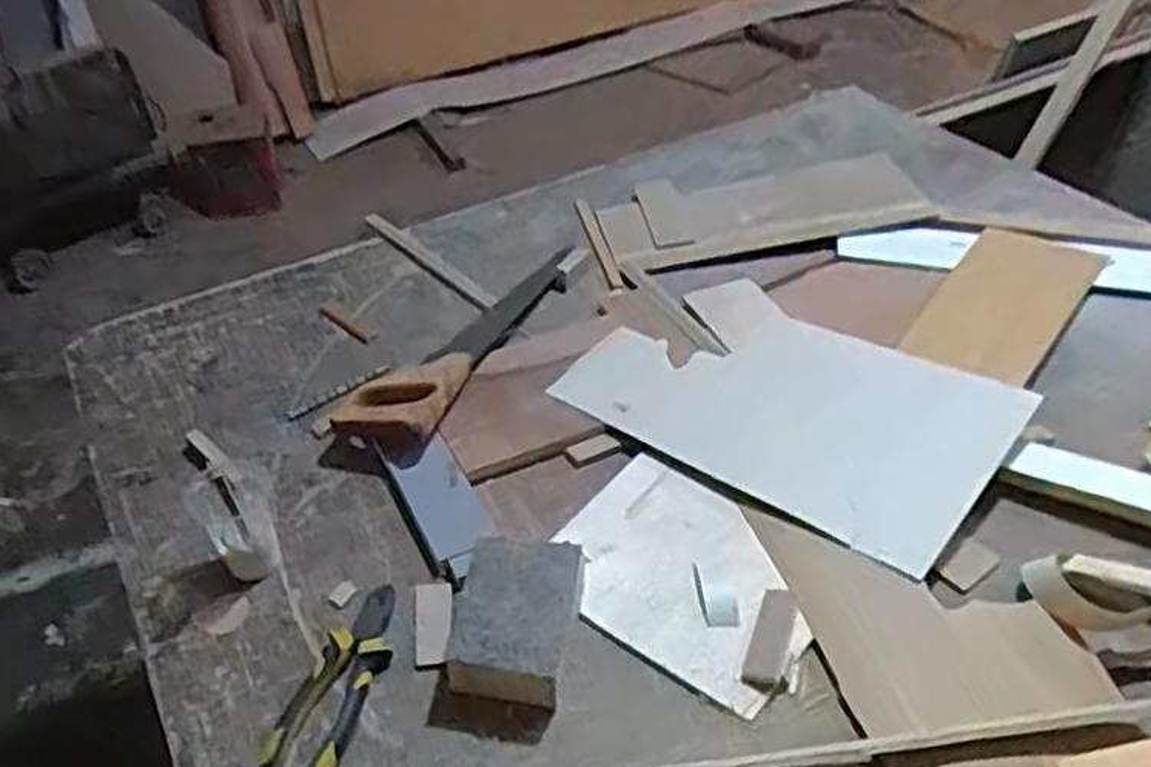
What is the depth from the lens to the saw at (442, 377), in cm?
102.4
